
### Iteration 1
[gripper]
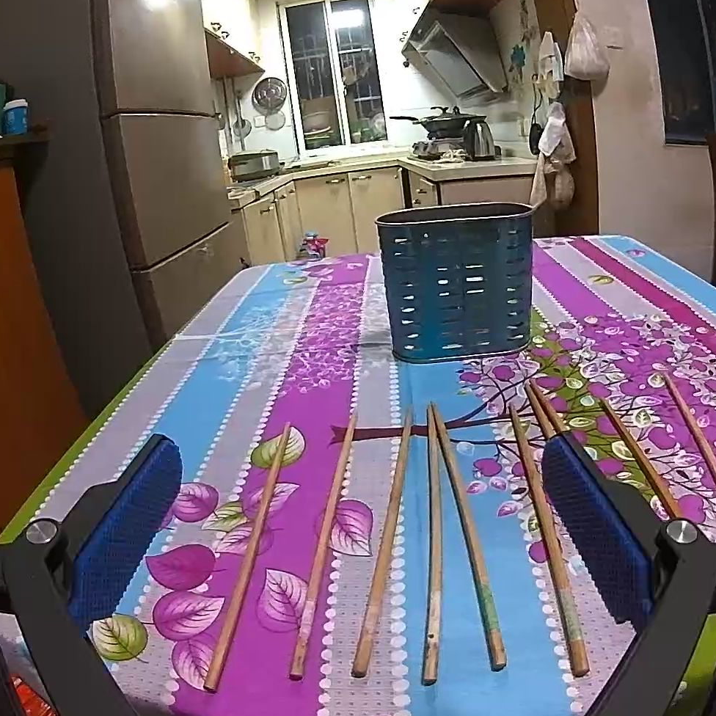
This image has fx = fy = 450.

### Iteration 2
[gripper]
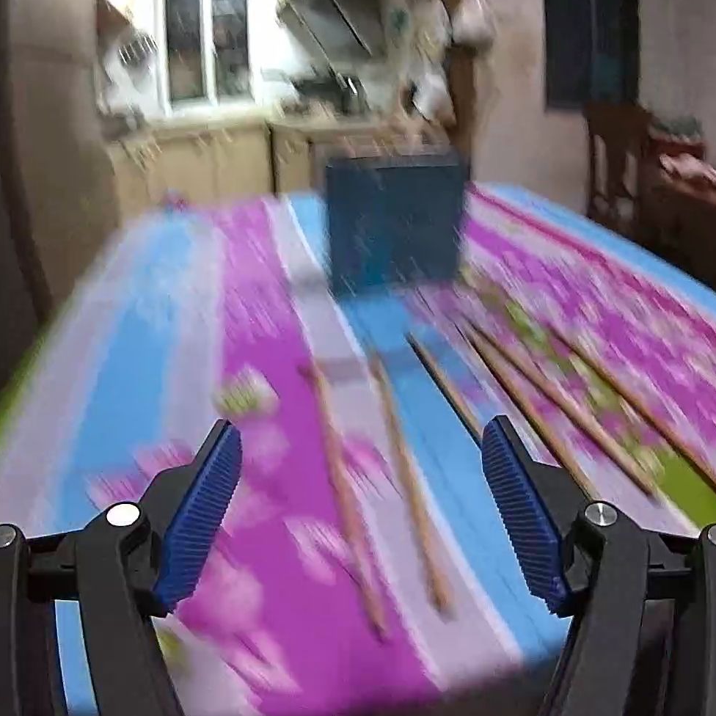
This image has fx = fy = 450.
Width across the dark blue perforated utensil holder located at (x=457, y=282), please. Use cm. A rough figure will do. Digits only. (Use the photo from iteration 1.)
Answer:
14
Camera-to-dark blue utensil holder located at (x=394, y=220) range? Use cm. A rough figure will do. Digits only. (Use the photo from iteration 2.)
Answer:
42
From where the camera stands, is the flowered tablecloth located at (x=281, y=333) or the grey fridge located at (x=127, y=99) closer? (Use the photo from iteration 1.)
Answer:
flowered tablecloth
